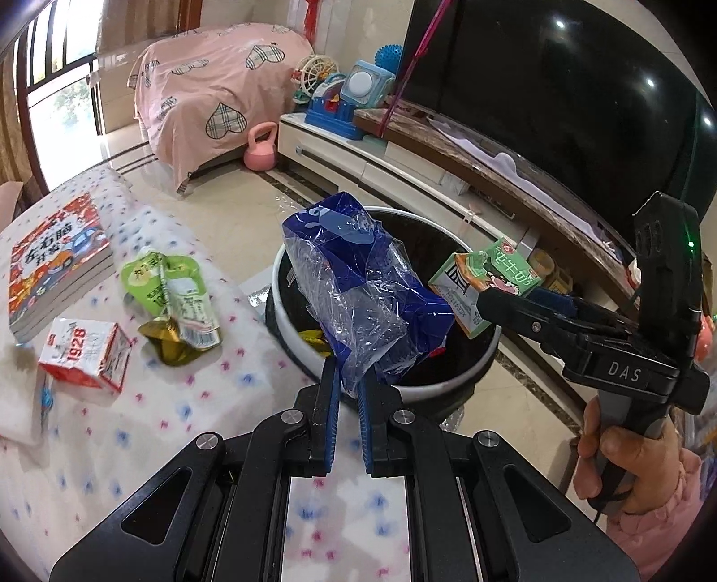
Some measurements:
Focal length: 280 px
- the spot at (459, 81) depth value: 0.693 meters
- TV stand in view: 1
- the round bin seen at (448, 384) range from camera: 0.168 meters
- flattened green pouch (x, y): (172, 295)
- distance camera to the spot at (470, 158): 0.710 meters
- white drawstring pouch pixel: white drawstring pouch not found
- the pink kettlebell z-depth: 1.206 meters
